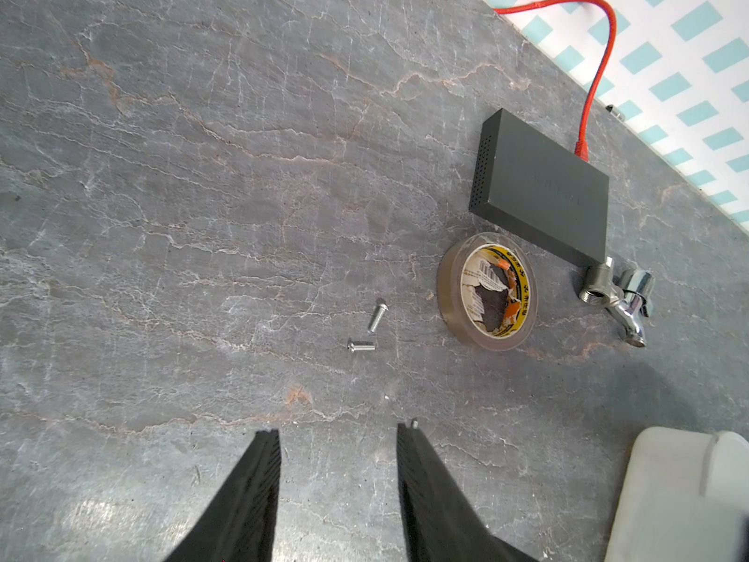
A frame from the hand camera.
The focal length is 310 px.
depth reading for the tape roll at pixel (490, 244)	286 millimetres.
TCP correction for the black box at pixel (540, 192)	Right by 205 millimetres, up by 15 millimetres.
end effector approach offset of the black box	248 millimetres.
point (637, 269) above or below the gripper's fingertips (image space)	Above.
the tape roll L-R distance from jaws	Right by 143 millimetres.
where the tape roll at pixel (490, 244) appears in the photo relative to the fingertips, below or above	Above.
